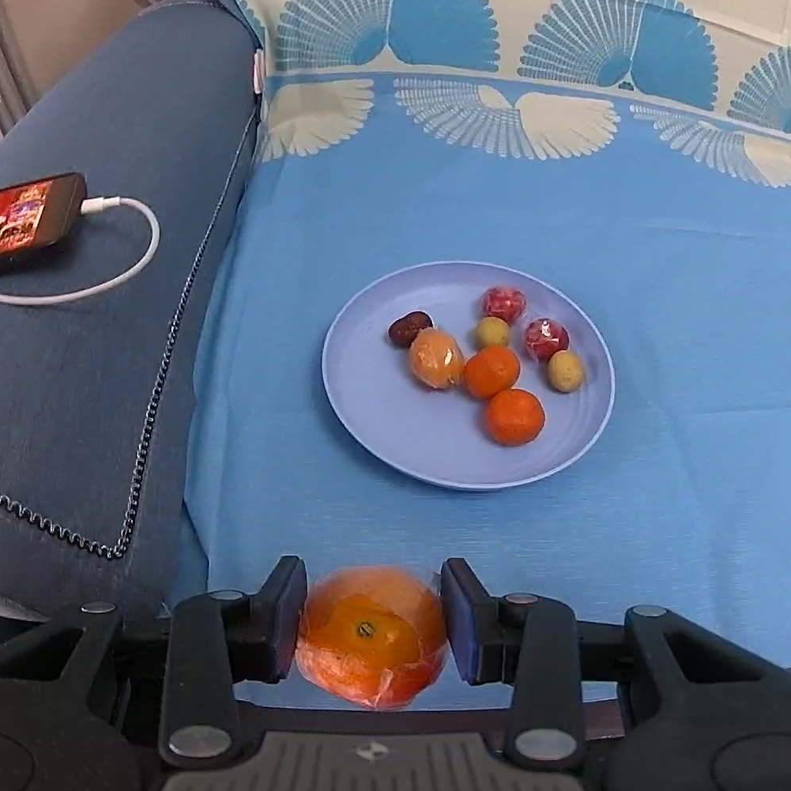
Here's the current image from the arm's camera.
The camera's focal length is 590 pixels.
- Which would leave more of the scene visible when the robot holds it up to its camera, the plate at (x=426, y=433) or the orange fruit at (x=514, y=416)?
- the orange fruit
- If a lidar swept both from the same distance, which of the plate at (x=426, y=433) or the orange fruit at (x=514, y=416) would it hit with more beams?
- the plate
